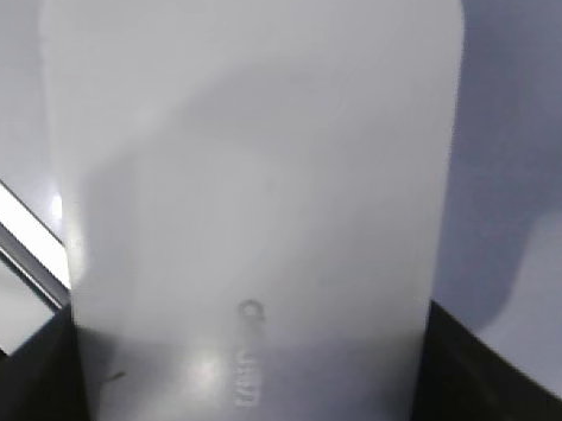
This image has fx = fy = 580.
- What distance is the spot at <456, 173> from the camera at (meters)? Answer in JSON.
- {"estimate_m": 0.161}
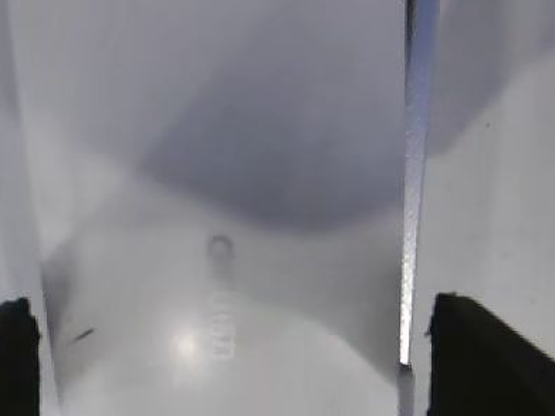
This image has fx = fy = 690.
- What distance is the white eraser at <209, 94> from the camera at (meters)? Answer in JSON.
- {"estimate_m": 0.110}
